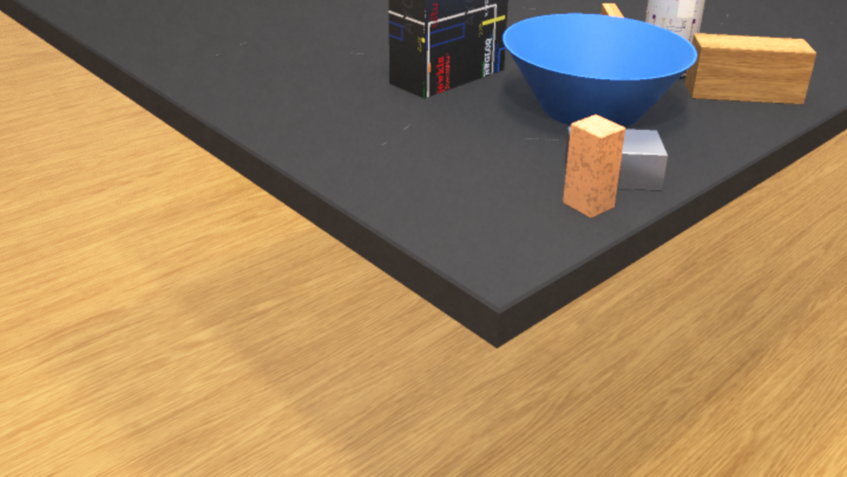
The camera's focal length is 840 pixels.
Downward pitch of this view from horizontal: 33°
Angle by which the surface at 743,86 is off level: 90°
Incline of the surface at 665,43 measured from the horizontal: 57°
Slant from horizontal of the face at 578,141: 90°
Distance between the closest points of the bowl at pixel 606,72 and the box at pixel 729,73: 24 millimeters
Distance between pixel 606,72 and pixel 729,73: 112 millimeters
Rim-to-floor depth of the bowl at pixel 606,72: 57 millimeters
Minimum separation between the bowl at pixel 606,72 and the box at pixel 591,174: 73 millimeters
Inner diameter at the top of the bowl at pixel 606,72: 162 millimeters
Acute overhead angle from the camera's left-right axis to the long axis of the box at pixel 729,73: 5°
